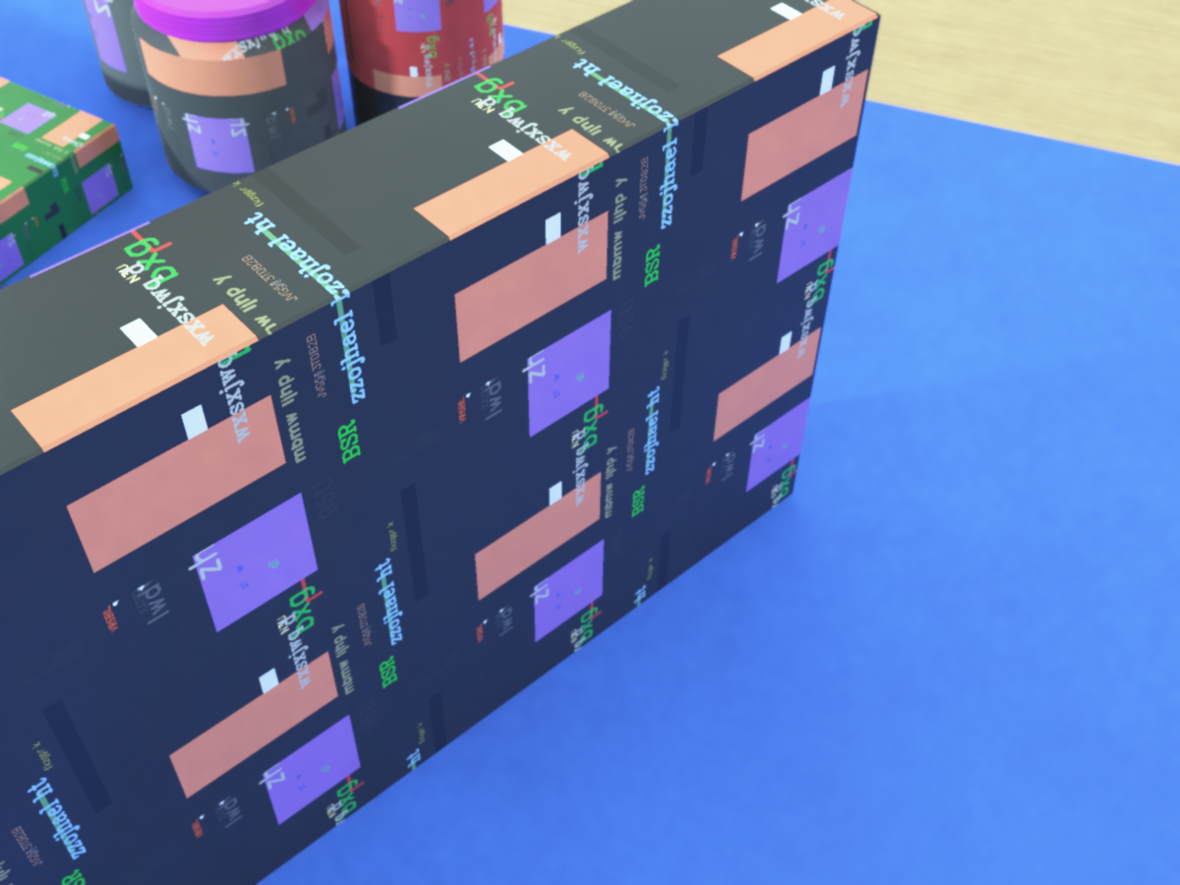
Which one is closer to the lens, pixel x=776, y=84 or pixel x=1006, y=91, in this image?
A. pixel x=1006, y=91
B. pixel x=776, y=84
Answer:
B.
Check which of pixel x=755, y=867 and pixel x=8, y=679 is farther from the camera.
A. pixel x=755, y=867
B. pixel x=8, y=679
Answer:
A.
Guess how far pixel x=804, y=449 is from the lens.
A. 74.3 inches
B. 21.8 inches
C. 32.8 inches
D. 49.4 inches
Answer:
B.
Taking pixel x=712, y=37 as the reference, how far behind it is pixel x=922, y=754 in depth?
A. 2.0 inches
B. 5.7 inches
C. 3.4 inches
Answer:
C.
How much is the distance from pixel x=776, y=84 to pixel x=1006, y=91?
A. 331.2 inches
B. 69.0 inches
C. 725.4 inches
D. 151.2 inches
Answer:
B.
